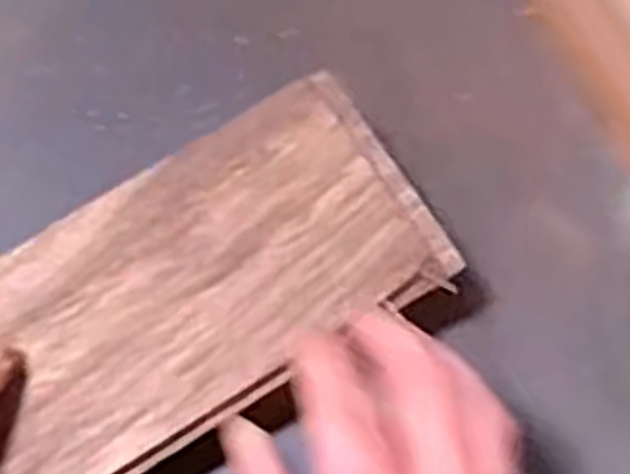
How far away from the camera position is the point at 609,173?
506 mm

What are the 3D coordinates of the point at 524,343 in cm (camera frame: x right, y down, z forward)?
(9.2, 4.7, 48.1)

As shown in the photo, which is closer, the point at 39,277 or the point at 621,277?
the point at 39,277

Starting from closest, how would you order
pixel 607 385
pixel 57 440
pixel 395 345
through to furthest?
pixel 395 345, pixel 57 440, pixel 607 385

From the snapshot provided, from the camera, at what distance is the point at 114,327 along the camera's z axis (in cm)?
41.9

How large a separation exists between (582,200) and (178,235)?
194 mm

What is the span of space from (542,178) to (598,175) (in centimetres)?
2.5

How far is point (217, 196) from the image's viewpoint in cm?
43.5

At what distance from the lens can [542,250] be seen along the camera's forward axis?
0.498 metres

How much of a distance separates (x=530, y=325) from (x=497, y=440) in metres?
0.148

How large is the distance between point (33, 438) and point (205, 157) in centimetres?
13.0

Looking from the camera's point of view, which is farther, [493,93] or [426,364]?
[493,93]

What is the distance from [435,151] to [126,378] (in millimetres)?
191

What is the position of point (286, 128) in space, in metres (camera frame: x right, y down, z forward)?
(-0.012, -0.045, 0.443)

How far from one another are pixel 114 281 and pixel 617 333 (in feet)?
0.726

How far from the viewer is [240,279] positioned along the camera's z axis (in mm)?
427

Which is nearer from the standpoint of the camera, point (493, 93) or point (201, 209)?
point (201, 209)

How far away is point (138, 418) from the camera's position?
16.21 inches

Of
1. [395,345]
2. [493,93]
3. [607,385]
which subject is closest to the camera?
[395,345]

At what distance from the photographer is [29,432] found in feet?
1.336

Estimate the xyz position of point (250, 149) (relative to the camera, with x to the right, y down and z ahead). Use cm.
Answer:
(-2.7, -3.6, 44.1)

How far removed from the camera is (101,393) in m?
0.413

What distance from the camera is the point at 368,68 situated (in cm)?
53.5
